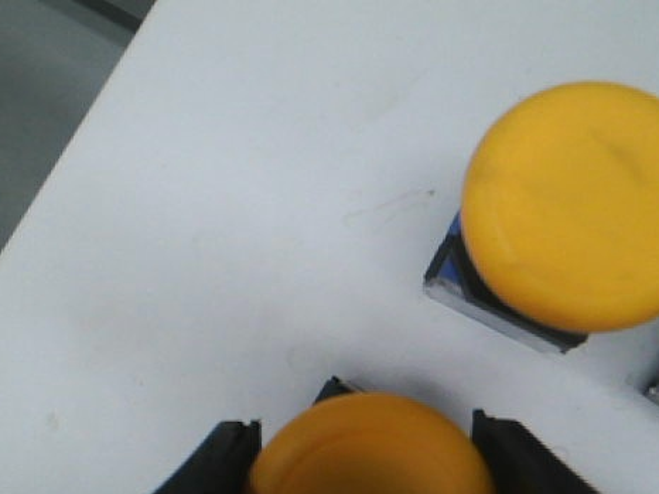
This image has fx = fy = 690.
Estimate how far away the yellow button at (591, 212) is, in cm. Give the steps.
True size ≈ 3.7 cm
Endpoints: (591, 82), (591, 330)
Apparent size = 330 - 82 = 248 px
Distance = focal length * true size / apparent size = 690 * 3.7 / 248 = 10.3 cm
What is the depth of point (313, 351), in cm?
17.8
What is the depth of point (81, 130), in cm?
18.7
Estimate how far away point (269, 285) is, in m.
0.180
